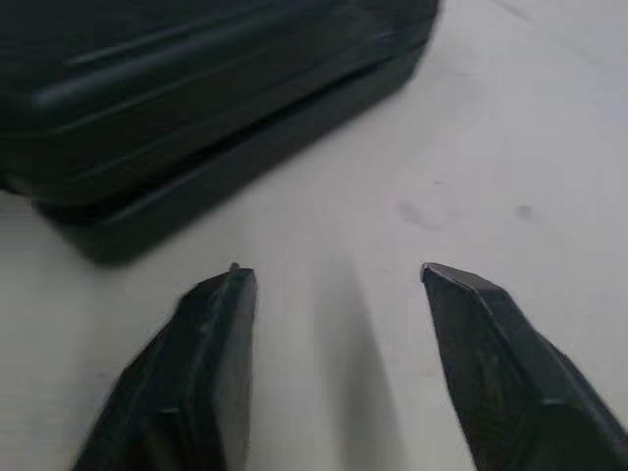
- The spot at pixel (62,317) — depth? Roughly is fine.
- 4 inches
- Looking at this photo, is the spot at pixel (78,257) farther from the camera than the spot at pixel (34,455)? True or false?
- true
- Along the viewing direction, how far away is the spot at pixel (466,305)? Roughly is fine.
- 3 inches
- Say the depth of the spot at pixel (290,111). Roughly is fine.
- 6 inches
- What's the camera's distance to the spot at pixel (260,151)? Roughly is fine.
- 6 inches
